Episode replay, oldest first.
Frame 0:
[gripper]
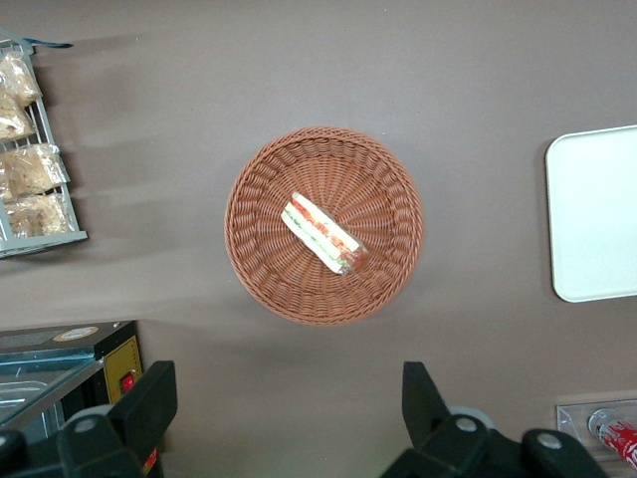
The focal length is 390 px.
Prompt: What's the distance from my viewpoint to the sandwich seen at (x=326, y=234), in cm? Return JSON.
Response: {"answer_cm": 52.4}

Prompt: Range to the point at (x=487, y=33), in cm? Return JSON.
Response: {"answer_cm": 57.8}

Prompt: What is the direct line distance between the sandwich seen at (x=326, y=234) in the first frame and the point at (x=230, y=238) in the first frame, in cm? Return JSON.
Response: {"answer_cm": 15.1}

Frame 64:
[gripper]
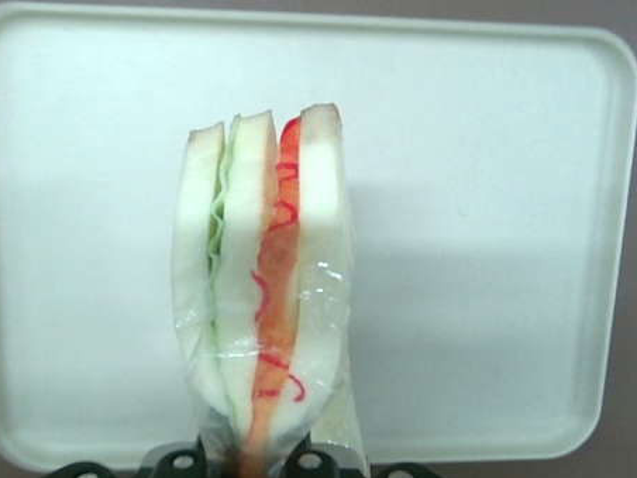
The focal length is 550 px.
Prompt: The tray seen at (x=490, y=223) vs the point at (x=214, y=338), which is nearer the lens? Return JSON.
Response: {"answer": "point at (x=214, y=338)"}

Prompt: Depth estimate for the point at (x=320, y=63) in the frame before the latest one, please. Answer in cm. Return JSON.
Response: {"answer_cm": 59.2}

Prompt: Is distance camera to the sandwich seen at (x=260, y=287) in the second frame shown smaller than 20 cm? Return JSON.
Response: {"answer": true}

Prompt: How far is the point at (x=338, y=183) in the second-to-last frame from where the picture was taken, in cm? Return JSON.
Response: {"answer_cm": 60.0}

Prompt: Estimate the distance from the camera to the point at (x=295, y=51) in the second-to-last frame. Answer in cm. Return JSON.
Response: {"answer_cm": 59.1}

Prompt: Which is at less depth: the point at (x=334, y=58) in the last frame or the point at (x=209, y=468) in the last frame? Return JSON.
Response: {"answer": "point at (x=209, y=468) in the last frame"}

